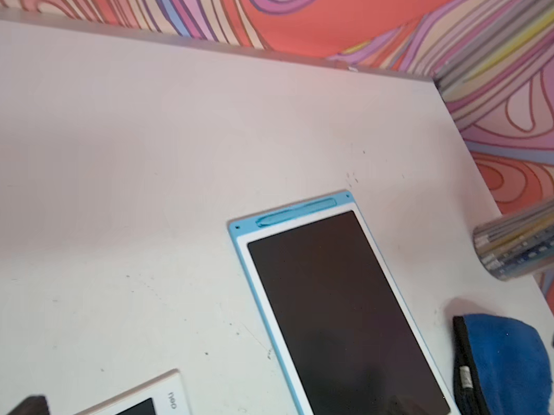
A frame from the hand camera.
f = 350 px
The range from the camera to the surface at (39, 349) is 22 cm.
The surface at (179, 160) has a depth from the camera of 36 cm.
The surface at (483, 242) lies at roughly 58 cm from the camera.
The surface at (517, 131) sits 72 cm from the camera.
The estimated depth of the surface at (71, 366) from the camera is 23 cm.
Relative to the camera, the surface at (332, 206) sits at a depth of 45 cm.
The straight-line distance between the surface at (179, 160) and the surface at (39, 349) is 21 cm.
